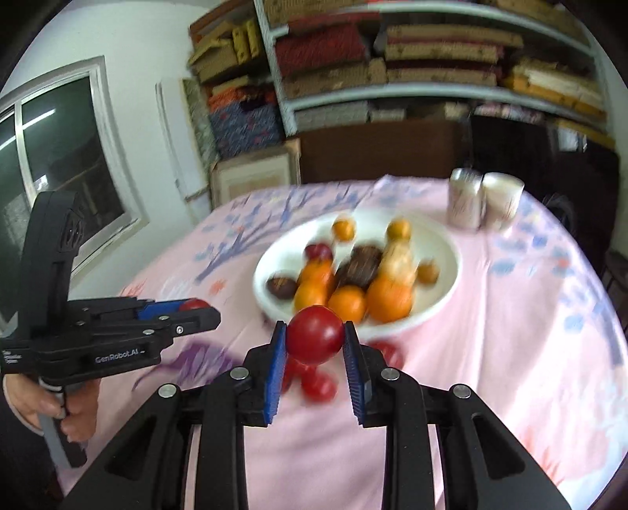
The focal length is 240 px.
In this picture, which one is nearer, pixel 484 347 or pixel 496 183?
pixel 484 347

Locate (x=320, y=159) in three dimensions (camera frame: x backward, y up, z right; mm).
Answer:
(-1161, 557, 22)

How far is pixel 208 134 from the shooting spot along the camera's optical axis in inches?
53.61

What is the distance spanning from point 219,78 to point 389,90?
1122 millimetres

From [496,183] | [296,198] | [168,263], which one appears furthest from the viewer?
[296,198]

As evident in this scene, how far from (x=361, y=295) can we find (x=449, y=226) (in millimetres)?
252

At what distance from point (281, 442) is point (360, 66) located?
1.277 m

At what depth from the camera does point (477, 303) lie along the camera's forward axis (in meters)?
0.225

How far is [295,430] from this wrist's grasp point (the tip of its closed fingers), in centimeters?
10.6

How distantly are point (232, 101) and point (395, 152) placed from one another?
107.7 centimetres

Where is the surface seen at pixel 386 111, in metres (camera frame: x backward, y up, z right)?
(-0.971, 0.767, 0.344)

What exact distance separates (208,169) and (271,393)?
1.698 metres

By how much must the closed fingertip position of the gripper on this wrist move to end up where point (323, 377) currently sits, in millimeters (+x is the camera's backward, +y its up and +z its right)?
(-54, -53, 5)

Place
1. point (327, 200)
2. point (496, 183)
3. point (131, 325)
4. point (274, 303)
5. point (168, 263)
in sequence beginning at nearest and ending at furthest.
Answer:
point (131, 325) → point (274, 303) → point (496, 183) → point (168, 263) → point (327, 200)

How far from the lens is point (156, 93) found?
0.931 metres

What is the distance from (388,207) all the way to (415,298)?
26.0cm

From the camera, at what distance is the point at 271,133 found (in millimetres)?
1265

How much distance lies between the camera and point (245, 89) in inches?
49.47

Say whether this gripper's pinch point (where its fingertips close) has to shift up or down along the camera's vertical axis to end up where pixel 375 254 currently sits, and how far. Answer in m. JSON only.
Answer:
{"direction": "up", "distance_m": 0.053}

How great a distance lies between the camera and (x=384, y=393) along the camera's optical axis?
0.071m

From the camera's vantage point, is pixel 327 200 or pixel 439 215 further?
pixel 327 200

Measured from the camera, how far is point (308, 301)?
9.18 inches

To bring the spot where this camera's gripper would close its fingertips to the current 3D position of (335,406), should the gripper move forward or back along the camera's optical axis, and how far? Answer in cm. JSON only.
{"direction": "forward", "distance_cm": 5.0}

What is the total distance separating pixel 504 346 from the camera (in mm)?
171

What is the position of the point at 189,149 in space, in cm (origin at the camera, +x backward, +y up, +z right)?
(-127.0, 76.2, -81.1)

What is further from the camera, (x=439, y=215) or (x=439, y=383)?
(x=439, y=215)

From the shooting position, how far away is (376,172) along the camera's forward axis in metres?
1.086
